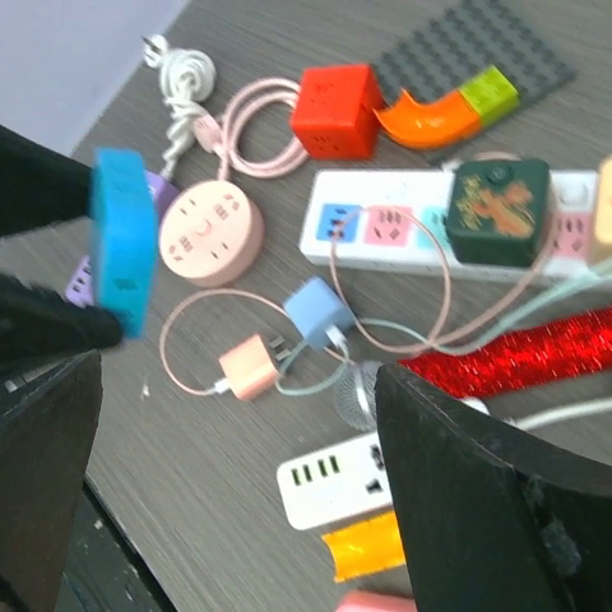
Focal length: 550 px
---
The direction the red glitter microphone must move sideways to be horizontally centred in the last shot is left.
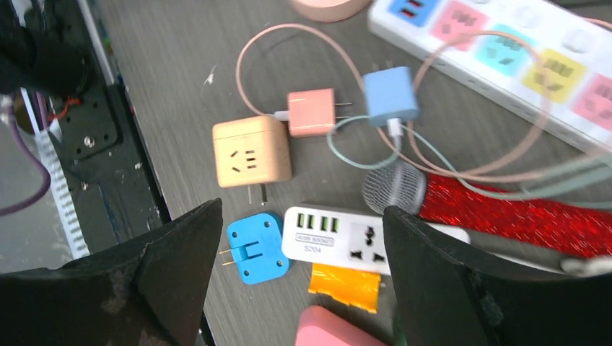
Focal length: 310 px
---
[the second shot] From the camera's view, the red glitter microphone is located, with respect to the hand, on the right.
